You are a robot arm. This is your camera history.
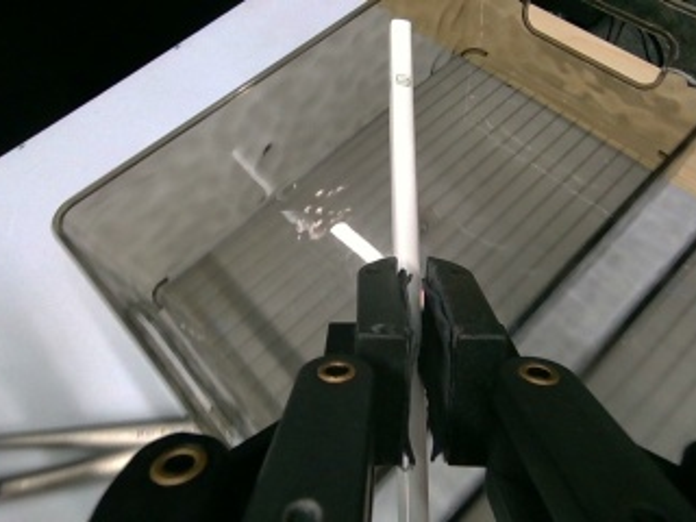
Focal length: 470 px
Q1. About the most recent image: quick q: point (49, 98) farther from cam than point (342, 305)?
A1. Yep

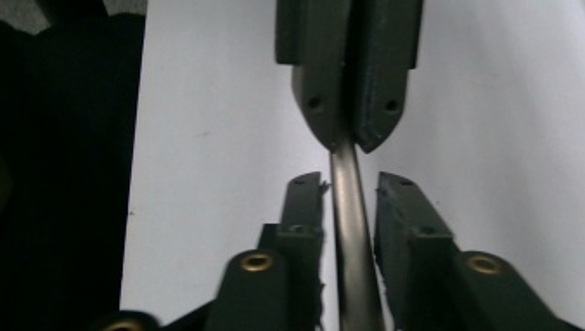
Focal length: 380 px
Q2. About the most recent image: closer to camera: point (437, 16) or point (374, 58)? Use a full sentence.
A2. Checking point (437, 16) against point (374, 58), the one with less depth is point (374, 58).

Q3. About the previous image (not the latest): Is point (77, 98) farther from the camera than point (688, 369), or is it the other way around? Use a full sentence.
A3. Of point (77, 98) and point (688, 369), the one sitting further away is point (77, 98).

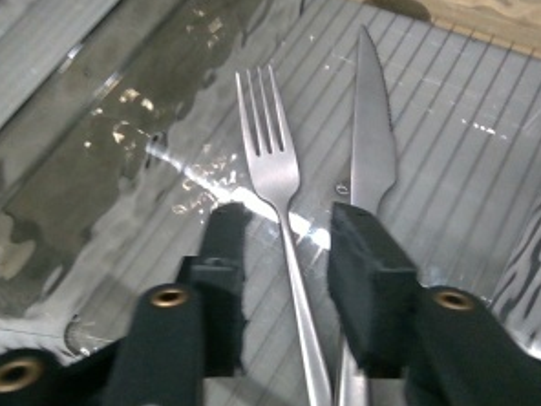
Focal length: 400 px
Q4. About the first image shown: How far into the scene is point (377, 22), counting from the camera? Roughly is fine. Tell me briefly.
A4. The picture puts point (377, 22) at a depth of 0.24 meters.

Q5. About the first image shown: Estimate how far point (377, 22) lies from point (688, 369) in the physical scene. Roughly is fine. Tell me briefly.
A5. The estimated distance from point (377, 22) to point (688, 369) is 0.22 meters.

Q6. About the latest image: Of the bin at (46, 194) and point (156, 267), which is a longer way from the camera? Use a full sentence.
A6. Measured from the camera, the farther of the bin at (46, 194) and point (156, 267) is point (156, 267).

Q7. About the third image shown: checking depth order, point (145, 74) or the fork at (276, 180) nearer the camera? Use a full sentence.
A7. Comparing how far point (145, 74) and the fork at (276, 180) are from the camera, the nearer is point (145, 74).

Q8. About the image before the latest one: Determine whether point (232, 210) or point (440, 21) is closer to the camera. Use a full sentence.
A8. Between point (440, 21) and point (232, 210), the nearer to the camera turns out to be point (232, 210).

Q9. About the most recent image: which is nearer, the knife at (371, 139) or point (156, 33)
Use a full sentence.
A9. Looking at the knife at (371, 139) and point (156, 33), what sits nearer the lens is point (156, 33).

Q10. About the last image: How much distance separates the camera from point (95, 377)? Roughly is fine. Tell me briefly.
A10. Along the camera's viewing axis, point (95, 377) is 0.06 meters out.

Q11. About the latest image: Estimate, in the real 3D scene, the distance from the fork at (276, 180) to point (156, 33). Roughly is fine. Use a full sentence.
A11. The direct distance between the fork at (276, 180) and point (156, 33) works out to 0.08 meters.

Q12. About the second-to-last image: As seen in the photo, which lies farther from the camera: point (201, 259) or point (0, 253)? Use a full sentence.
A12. Out of point (201, 259) and point (0, 253), the one further from the camera is point (0, 253).

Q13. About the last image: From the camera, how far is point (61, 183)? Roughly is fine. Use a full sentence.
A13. The estimated depth of point (61, 183) from the camera is 0.15 meters.

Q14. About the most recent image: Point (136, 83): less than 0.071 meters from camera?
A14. Nope

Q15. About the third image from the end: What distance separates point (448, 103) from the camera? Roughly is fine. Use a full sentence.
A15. Relative to the camera, point (448, 103) sits at a depth of 0.29 meters.

